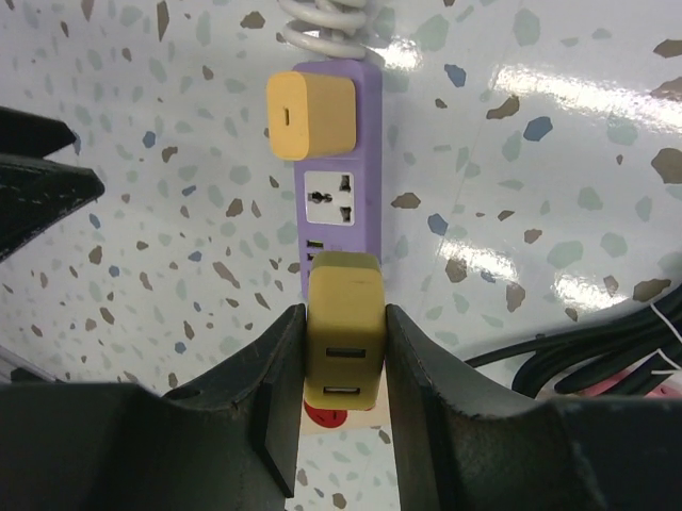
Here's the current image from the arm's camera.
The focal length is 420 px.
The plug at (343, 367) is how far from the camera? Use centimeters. Close to 13.6 cm.
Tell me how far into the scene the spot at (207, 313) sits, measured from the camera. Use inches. Looks like 15.0 in.
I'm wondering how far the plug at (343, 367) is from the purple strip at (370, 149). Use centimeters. Roughly 15.7 cm in a straight line.
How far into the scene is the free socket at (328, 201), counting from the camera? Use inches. Depth: 10.6 in.
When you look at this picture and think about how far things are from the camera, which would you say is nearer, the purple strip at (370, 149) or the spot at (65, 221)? That's the purple strip at (370, 149).
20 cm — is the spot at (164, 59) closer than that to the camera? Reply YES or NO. NO
